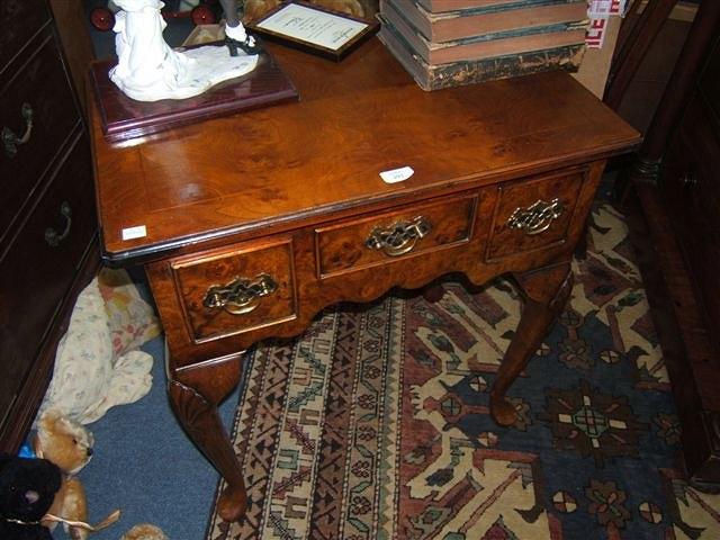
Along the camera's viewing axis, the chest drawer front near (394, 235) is 127 cm out.
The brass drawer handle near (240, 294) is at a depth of 122 cm.
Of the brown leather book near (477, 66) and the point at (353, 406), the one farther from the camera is the point at (353, 406).
